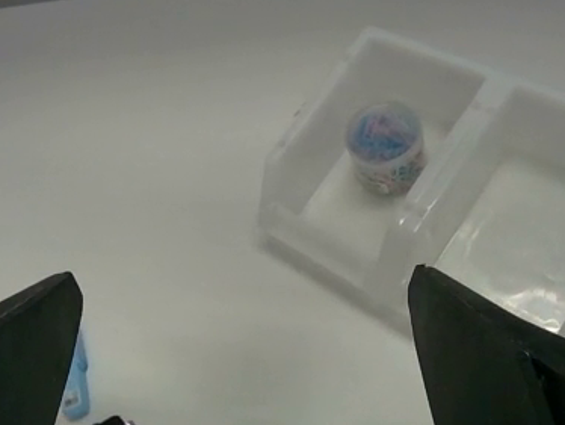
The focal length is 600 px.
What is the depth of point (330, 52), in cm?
58.1
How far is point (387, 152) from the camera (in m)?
0.454
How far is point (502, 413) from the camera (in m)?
0.092
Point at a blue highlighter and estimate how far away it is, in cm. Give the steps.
Location: (74, 406)
Endpoints: (73, 420), (83, 345)
Size in pixels = sqrt((83 - 73)^2 + (420 - 345)^2) = 76 px
Actual size: about 6.2 cm
Distance from the camera = focal length * actual size / size in pixels = 600 * 6.2 / 76 = 48.9 cm
